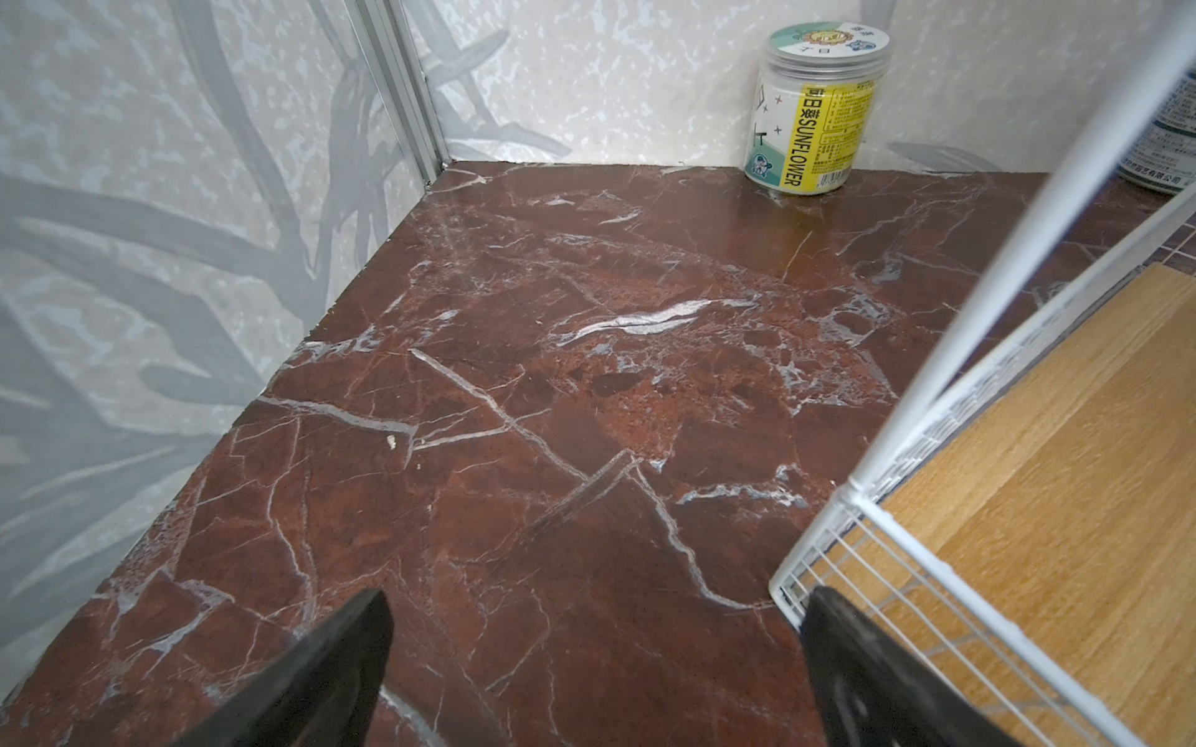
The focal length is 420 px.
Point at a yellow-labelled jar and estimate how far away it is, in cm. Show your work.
Location: (824, 63)
Edges: (756, 93), (866, 118)
Size in the image = sqrt((866 - 756)**2 + (118 - 93)**2) = 113 px
True size ~ 7.8 cm
Depth = focal length * true size / size in the image = 420 * 7.8 / 113 = 29.0 cm
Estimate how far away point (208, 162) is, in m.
0.258
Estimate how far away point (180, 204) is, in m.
0.246
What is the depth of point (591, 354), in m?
0.245
